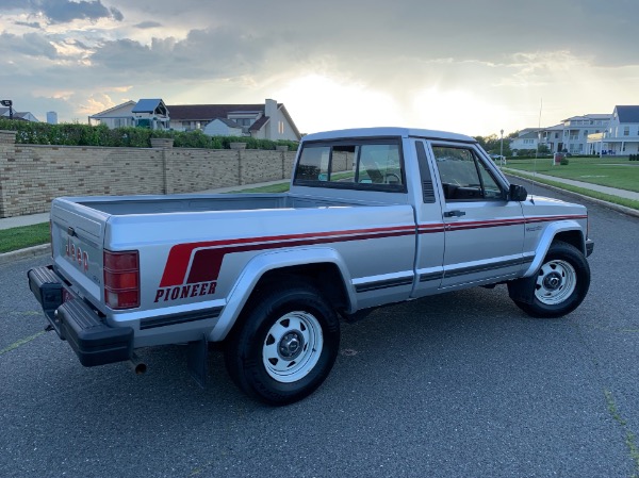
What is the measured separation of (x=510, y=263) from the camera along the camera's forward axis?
195 inches

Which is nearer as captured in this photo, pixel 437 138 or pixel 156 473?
pixel 156 473

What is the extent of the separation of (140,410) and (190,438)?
1.81ft

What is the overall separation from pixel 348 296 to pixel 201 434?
4.58 feet

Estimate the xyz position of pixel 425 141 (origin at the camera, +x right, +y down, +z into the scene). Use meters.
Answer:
(0.92, -0.85, 4.33)

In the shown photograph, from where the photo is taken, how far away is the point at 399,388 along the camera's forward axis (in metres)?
3.85

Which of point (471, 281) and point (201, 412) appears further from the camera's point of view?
point (471, 281)

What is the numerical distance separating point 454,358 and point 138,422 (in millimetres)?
2632

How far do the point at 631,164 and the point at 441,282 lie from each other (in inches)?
2273

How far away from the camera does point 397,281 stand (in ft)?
13.4

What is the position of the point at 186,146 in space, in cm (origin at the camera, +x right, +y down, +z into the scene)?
(-542, -379, 2038)

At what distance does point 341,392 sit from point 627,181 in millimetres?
26439

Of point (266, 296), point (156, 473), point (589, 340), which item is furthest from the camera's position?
point (589, 340)

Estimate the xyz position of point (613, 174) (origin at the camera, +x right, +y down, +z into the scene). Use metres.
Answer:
(19.15, -4.22, 32.41)

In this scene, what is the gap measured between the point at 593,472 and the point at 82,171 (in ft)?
47.1

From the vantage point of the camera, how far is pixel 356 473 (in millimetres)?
2830

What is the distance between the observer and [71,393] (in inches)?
147

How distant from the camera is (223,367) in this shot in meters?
4.18

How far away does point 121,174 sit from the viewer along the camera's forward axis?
15.8m

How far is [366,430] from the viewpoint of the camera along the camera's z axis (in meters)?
3.27

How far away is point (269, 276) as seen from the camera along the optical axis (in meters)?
3.51

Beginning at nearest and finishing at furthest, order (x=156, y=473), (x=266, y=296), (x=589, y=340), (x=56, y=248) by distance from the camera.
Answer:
(x=156, y=473) → (x=266, y=296) → (x=56, y=248) → (x=589, y=340)

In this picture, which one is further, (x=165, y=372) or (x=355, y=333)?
(x=355, y=333)
